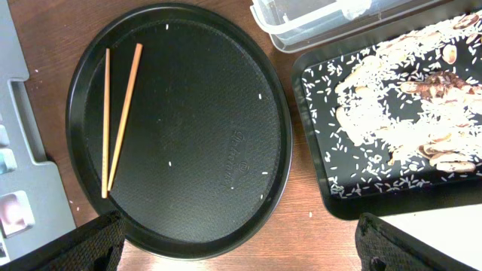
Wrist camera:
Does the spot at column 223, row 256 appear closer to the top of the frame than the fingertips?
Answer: No.
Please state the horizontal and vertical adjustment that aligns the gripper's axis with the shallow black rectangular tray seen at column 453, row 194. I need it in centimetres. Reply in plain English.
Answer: Aligning the claw with the shallow black rectangular tray seen at column 453, row 194 in gripper coordinates takes 21.8 cm right and 8.7 cm down.
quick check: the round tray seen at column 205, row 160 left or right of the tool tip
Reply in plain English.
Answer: To grasp the round tray seen at column 205, row 160, the jaws have to slide left.
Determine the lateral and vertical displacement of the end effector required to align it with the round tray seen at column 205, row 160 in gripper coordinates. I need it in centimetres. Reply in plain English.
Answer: The alignment correction needed for the round tray seen at column 205, row 160 in gripper coordinates is 4.9 cm left and 10.6 cm down.
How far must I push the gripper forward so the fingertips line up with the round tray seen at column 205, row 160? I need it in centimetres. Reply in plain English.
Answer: Depth-wise, along the approach, the round tray seen at column 205, row 160 lies in front of the fingers by 22.8 cm.
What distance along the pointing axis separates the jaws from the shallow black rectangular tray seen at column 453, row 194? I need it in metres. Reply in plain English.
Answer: Projected onto the approach axis, the distance from the fingertips to the shallow black rectangular tray seen at column 453, row 194 comes to 0.130 m.
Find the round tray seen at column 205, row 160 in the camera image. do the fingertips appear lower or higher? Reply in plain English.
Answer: The fingertips are lower in the camera image.
